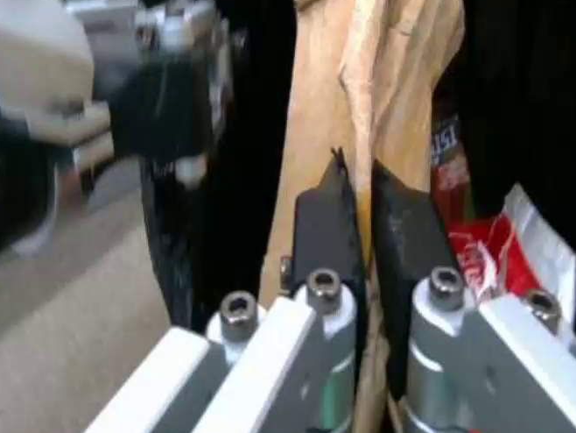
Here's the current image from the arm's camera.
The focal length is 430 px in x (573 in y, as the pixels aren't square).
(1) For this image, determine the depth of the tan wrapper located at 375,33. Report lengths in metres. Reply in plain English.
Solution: The tan wrapper located at 375,33 appears at a camera distance of 0.129 metres.
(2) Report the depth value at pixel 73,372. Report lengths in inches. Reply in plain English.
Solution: Pixel 73,372 sits 22.0 inches from the camera.
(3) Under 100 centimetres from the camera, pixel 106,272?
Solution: yes
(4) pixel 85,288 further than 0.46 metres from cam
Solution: yes
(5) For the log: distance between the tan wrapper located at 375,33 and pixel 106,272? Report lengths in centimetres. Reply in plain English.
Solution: The tan wrapper located at 375,33 and pixel 106,272 are 58.7 centimetres apart.
